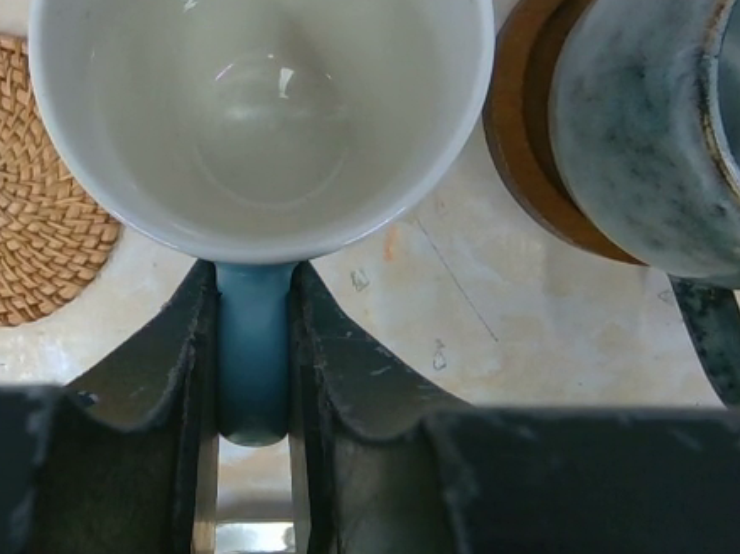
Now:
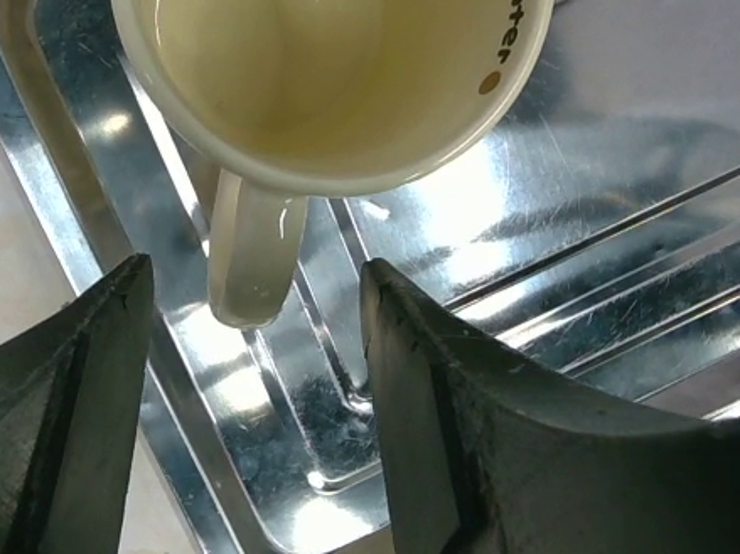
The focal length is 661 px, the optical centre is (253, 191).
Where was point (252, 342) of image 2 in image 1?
out of view
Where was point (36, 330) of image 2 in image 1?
on the gripper
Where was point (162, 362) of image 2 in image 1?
out of view
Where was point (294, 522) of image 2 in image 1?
out of view
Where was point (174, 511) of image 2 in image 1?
out of view
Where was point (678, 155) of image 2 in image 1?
out of view
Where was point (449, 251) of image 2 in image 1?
out of view
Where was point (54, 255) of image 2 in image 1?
out of view
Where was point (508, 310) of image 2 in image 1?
out of view
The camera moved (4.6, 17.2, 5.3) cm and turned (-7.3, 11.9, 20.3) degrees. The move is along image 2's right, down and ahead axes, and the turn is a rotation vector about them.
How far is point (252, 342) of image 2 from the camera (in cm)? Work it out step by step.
In image 1: out of view, so can't triangulate
Depth by eye ≈ 21.9 cm
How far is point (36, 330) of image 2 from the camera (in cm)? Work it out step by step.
In image 1: it moves with the camera, so can't triangulate
Depth by eye ≈ 10.2 cm
